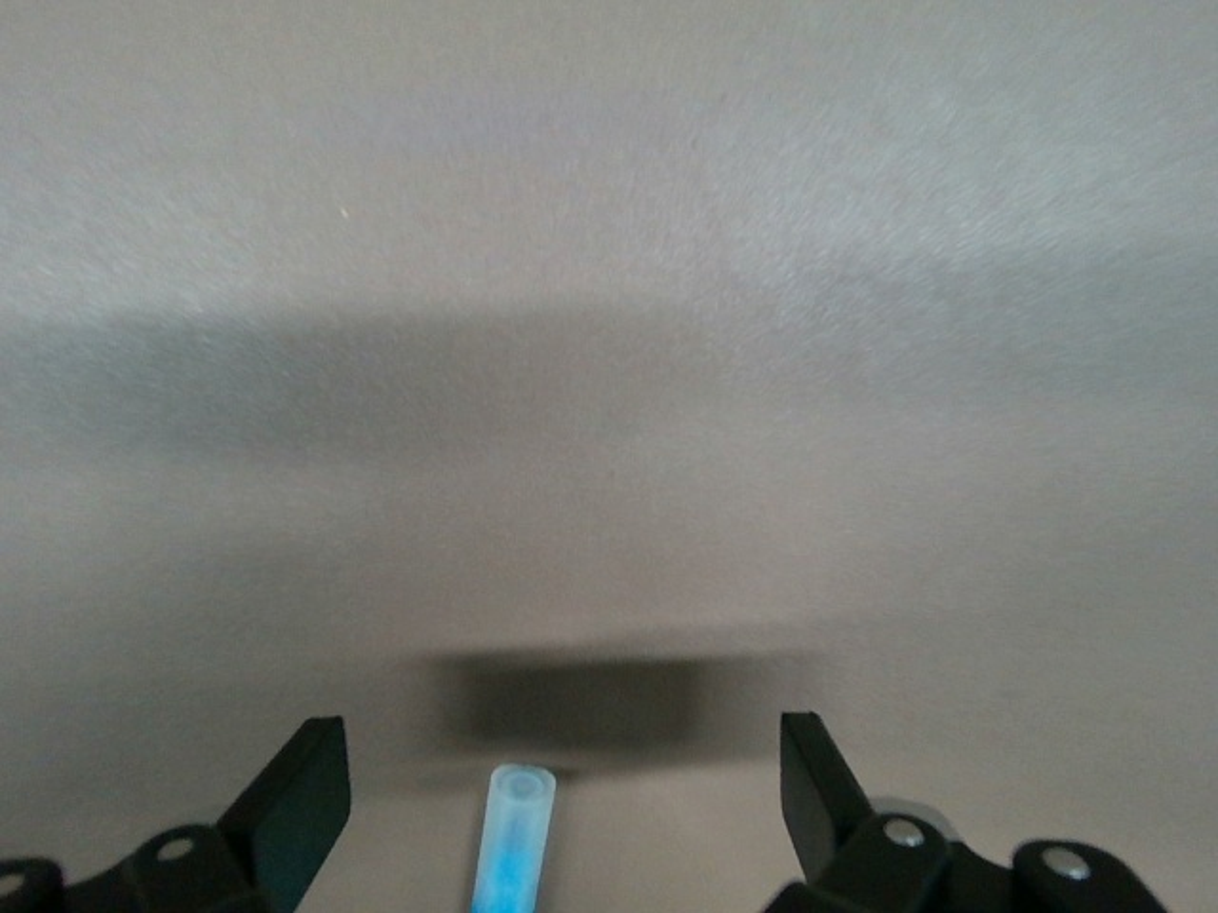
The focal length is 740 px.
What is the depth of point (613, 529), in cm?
16.5
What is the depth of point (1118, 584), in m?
0.171
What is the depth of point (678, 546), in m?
0.166
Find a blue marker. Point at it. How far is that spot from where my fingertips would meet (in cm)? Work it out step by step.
Where the fingertips would meet: pixel (564, 727), depth ~ 16.4 cm
Blue marker: pixel (514, 828), depth ~ 17.4 cm
Ahead = object depth - fingertip depth = 17.4 - 16.4 = 1.0 cm
Right of the fingertips ~ -1.3 cm
Down from the fingertips ~ 2.8 cm
Distance = sqrt(ahead**2 + right**2 + down**2) = sqrt(1.0**2 + (-1.3)**2 + 2.8**2) = 3.2 cm
